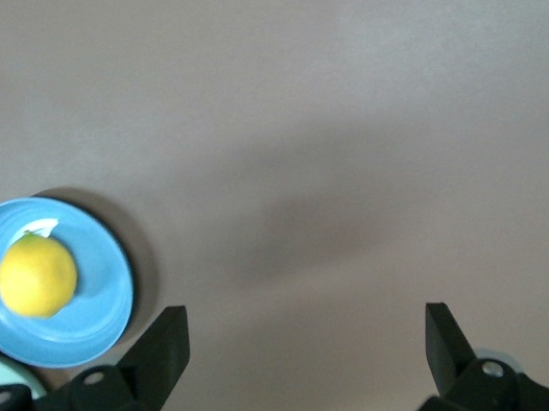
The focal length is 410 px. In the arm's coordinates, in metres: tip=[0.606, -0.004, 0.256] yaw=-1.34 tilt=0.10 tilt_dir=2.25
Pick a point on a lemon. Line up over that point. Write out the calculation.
Lemon: at (37, 274)
Going straight down, the gripper lands at: (344, 179)
Error right in the picture ≈ -0.308 m
Error up in the picture ≈ -0.088 m
Picture right, in the arm's axes = (cos(yaw), sin(yaw)) = (cos(-1.34), sin(-1.34)) = (0.229, -0.973)
Picture up, in the arm's axes = (-sin(yaw), cos(yaw)) = (0.973, 0.229)
Move = error right · picture right + error up · picture up = -0.308 · (0.229, -0.973) + (-0.088) · (0.973, 0.229) = (-0.156, 0.280) m
Goal = tip + move = (0.606, -0.004) + (-0.156, 0.280) = (0.450, 0.276) m
Length of the move = √((-0.156)² + 0.280²) = 0.321 m
Lined up before moving (within 0.02 m)? 0.321 ≥ 0.02, so no
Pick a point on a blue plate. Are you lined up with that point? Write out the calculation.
Blue plate: at (99, 317)
Going straight down, the gripper lands at: (344, 179)
Error right in the picture ≈ -0.282 m
Error up in the picture ≈ -0.161 m
Picture right, in the arm's axes = (cos(yaw), sin(yaw)) = (cos(-1.34), sin(-1.34)) = (0.229, -0.973)
Picture up, in the arm's axes = (-sin(yaw), cos(yaw)) = (0.973, 0.229)
Move = error right · picture right + error up · picture up = -0.282 · (0.229, -0.973) + (-0.161) · (0.973, 0.229) = (-0.221, 0.238) m
Goal = tip + move = (0.606, -0.004) + (-0.221, 0.238) = (0.385, 0.234) m
Length of the move = √((-0.221)² + 0.238²) = 0.325 m
Lined up (within 0.02 m)? 0.325 ≥ 0.02, so no
